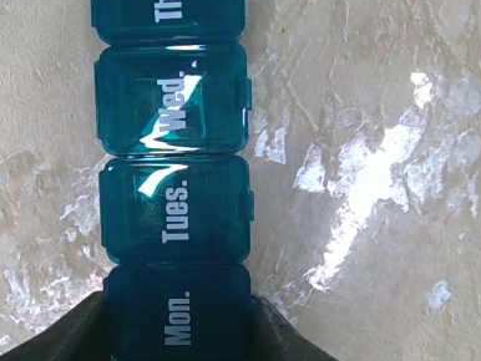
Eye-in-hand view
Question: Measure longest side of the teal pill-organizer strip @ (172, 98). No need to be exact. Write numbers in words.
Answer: forty millimetres

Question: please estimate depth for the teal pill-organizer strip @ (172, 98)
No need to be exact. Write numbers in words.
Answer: one hundred twenty-five millimetres

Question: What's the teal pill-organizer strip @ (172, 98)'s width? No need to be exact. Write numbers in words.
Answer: twenty-seven millimetres

